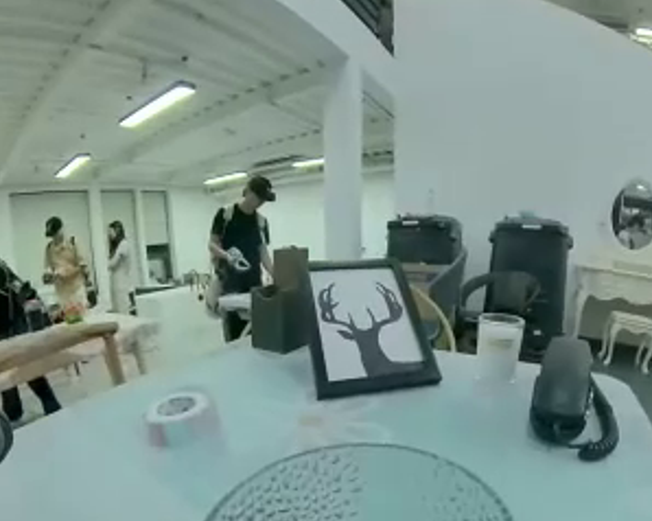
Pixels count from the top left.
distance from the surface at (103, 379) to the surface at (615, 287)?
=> 4.4 meters.
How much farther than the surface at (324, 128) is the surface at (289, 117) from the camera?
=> 1.3 meters.
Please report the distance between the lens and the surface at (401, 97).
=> 3.3 meters.
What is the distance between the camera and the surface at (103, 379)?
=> 2.6 meters.
